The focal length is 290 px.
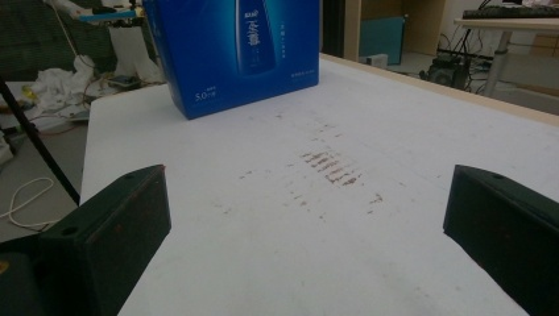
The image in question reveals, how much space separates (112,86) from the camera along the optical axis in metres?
2.557

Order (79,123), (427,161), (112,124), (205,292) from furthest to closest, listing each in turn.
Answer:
(79,123) > (112,124) > (427,161) > (205,292)

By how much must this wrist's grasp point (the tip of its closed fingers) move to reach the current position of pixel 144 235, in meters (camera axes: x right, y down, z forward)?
(-0.045, 0.012, -0.035)

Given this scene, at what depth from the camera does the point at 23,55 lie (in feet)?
9.867

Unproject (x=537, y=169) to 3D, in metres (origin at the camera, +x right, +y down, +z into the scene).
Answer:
(0.275, 0.011, 0.301)

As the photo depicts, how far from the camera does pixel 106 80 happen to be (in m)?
2.645

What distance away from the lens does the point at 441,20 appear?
2708mm

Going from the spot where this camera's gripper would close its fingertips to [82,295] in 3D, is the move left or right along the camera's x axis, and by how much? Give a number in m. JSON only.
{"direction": "left", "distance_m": 0.048}

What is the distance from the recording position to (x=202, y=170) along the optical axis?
36.7 cm

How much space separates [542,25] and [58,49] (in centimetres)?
396.2

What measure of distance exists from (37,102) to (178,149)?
3.071 m

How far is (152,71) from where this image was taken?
2514 millimetres

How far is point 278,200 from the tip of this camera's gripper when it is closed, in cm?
19.4

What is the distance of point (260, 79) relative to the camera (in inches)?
20.73

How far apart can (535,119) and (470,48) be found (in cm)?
265.1

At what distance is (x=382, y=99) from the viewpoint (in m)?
0.489

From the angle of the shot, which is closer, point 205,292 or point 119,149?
point 205,292

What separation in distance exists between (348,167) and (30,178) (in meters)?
2.266

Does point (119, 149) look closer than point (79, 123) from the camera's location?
Yes

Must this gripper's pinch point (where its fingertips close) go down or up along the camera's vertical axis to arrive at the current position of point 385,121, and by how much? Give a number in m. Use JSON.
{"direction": "up", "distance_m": 0.063}

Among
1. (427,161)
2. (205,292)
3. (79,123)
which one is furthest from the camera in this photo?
(79,123)

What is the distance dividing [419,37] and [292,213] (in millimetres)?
3310

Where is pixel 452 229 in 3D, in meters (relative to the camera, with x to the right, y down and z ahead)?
(0.056, 0.023, 0.092)

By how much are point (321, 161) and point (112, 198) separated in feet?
0.983

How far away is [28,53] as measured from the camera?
9.877ft

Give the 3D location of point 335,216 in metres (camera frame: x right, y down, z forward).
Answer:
(0.055, 0.055, 0.274)

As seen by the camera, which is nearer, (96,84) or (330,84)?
(330,84)
